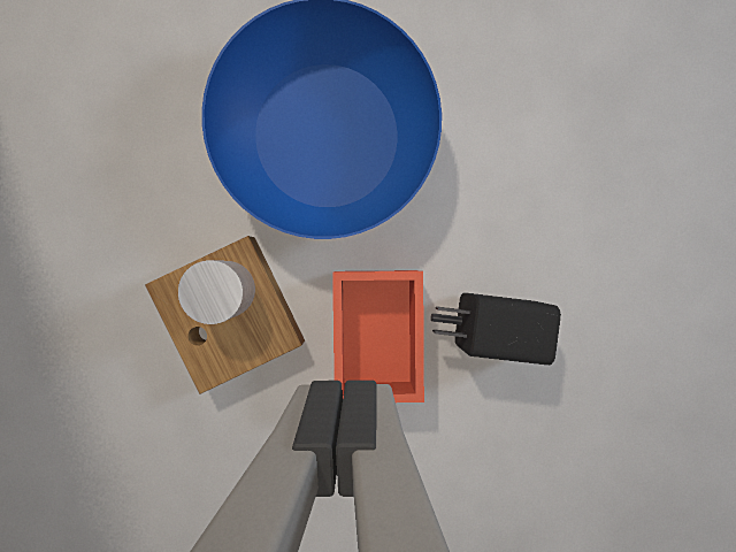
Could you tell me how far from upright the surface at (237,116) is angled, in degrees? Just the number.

42

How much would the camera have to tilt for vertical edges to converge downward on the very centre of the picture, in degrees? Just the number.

2

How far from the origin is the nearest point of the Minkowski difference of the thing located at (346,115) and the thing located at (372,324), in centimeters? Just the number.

1.8

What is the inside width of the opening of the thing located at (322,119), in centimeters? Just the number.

11.8

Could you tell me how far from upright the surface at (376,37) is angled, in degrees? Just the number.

31

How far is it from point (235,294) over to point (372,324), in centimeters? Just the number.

8.1

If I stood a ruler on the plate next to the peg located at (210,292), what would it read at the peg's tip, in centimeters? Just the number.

2.6

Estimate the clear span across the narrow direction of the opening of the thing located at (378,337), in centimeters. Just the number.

3.9

